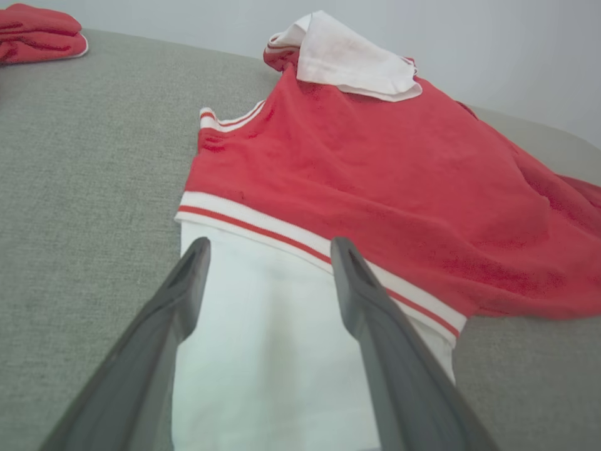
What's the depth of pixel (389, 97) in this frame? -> approx. 11.7 in
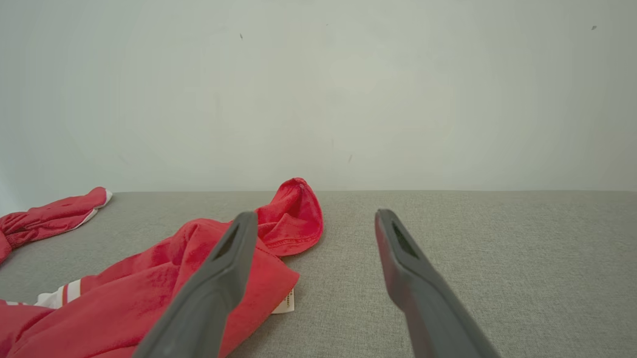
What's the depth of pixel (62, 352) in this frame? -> approx. 7.6 in
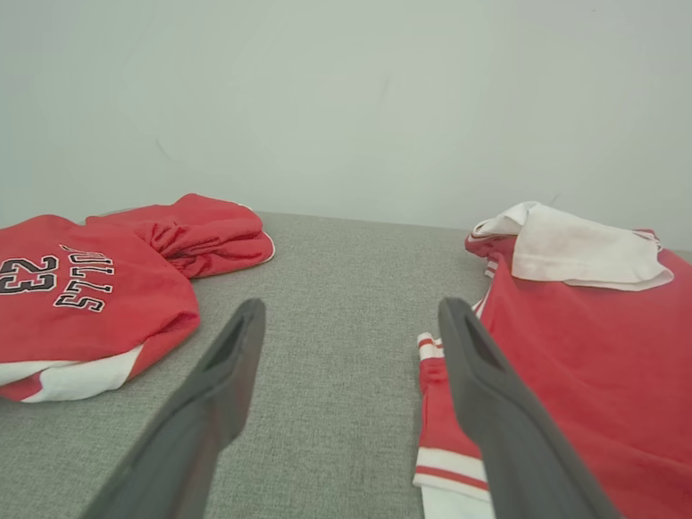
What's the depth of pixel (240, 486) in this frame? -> approx. 7.5 in
